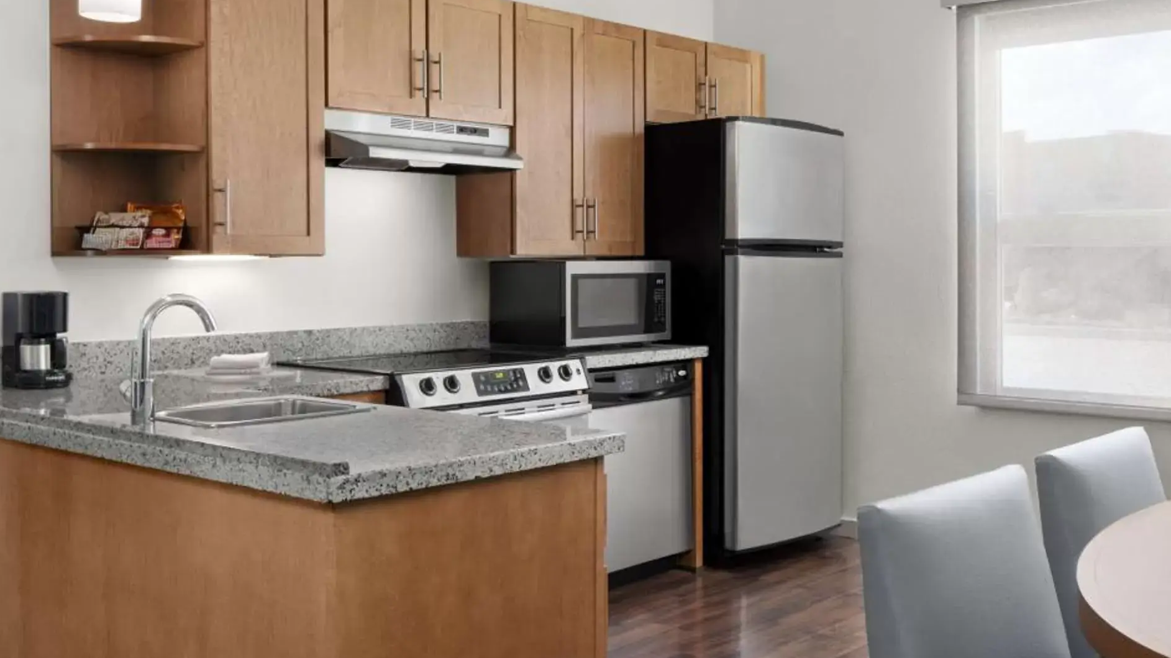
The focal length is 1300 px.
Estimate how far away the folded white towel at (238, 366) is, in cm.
285.4
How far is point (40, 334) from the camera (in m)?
3.406
